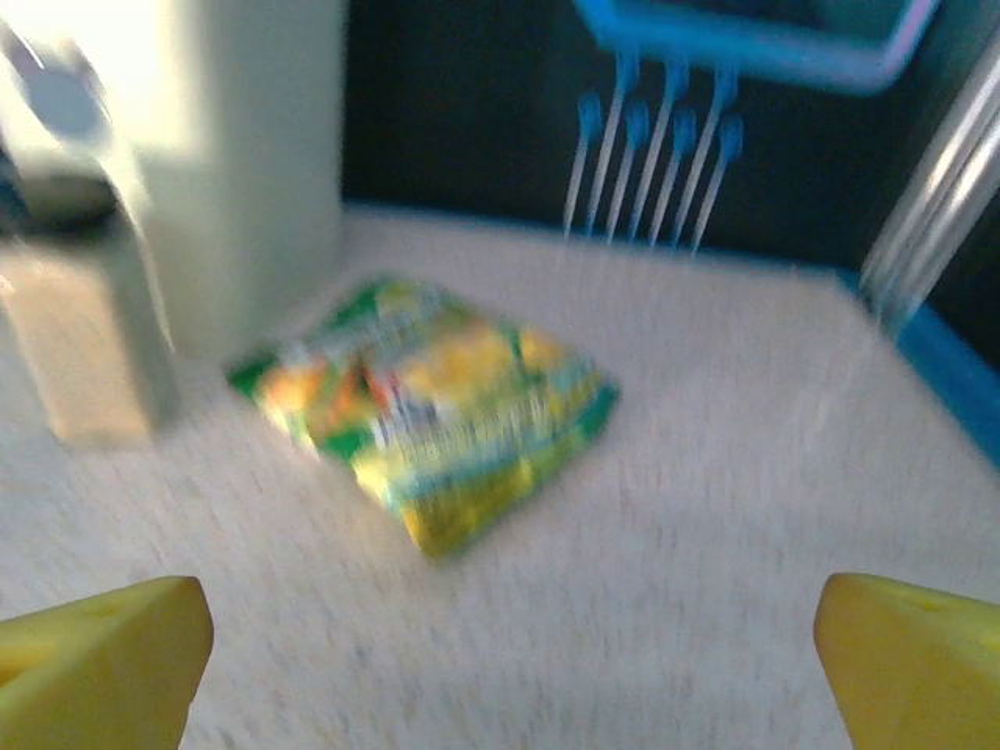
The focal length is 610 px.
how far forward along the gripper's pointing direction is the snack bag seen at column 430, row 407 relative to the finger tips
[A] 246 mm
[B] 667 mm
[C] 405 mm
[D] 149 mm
[D]

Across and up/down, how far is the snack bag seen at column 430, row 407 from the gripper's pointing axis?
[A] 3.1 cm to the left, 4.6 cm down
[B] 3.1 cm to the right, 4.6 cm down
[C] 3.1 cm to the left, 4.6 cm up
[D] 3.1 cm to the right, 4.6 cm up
[A]

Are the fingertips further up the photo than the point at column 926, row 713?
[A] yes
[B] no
[A]

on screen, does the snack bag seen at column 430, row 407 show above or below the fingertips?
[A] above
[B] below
[A]

